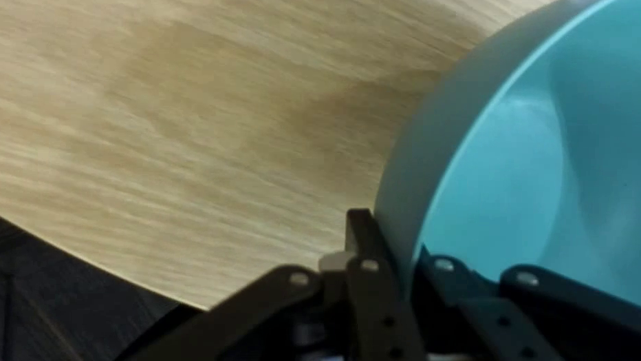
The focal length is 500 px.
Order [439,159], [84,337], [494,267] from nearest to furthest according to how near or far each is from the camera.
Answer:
1. [439,159]
2. [494,267]
3. [84,337]

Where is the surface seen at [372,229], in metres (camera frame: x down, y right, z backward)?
(0.015, 0.015, -0.154)

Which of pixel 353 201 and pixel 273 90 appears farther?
pixel 353 201

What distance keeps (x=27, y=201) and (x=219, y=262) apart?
0.281 ft

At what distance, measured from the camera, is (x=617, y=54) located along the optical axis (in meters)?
0.185

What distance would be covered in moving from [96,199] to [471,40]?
0.175 metres

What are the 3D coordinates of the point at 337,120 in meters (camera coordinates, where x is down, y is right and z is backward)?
(-0.026, 0.007, -0.223)

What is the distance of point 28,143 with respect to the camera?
0.185 m

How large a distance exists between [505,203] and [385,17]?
92 millimetres

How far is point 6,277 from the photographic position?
0.998 metres

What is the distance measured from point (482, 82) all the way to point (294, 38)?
9.6cm

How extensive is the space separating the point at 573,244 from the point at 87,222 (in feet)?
0.674

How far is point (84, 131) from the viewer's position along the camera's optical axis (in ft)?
0.623

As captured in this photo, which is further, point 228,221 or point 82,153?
point 228,221

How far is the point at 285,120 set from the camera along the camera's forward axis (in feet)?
0.705

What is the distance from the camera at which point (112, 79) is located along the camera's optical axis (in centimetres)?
18.6

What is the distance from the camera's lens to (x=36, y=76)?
0.177m

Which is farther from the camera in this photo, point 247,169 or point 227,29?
point 247,169

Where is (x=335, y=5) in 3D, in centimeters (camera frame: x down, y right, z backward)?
(-6.9, 0.6, -20.3)

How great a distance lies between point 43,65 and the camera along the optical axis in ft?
0.578

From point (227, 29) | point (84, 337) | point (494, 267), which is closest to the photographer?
point (227, 29)

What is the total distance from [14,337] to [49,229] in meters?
1.072

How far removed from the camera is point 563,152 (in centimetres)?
22.0
